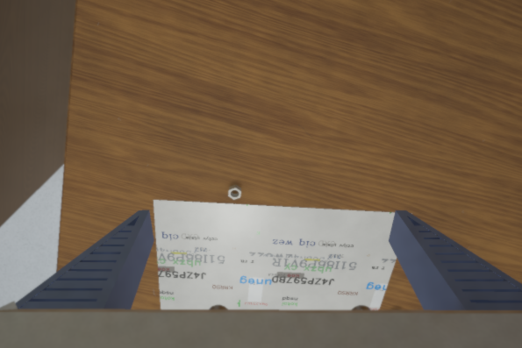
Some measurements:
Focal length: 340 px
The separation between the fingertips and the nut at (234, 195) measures 0.128 metres.
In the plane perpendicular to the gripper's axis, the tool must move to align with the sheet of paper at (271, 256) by 0.011 metres to the right and 0.123 metres down.
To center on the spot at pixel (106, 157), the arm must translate left.
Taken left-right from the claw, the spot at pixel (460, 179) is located 0.155 metres to the right.
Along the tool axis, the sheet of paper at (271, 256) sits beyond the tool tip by 0.115 metres.
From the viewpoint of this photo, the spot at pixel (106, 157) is 0.259 metres away.
